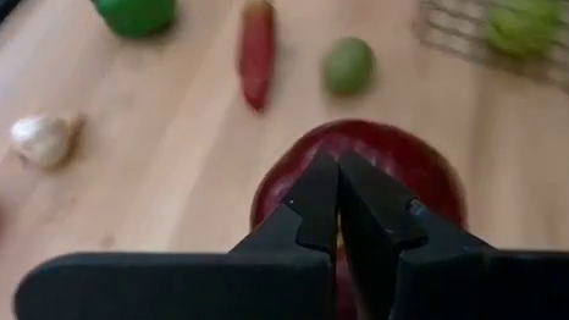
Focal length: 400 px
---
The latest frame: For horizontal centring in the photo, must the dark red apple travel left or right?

left

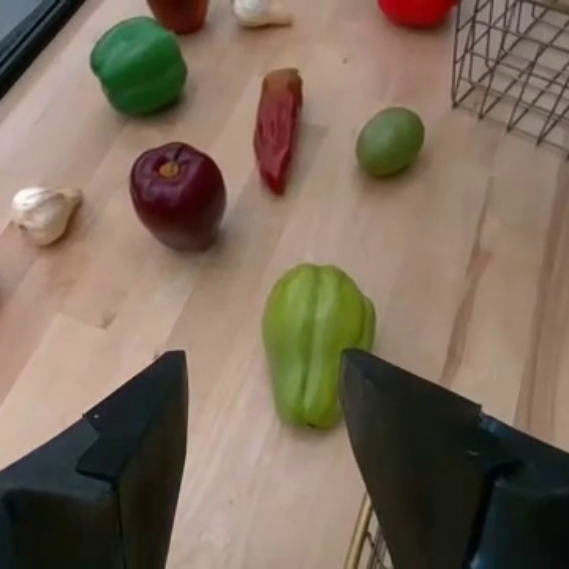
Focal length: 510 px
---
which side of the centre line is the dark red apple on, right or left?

left

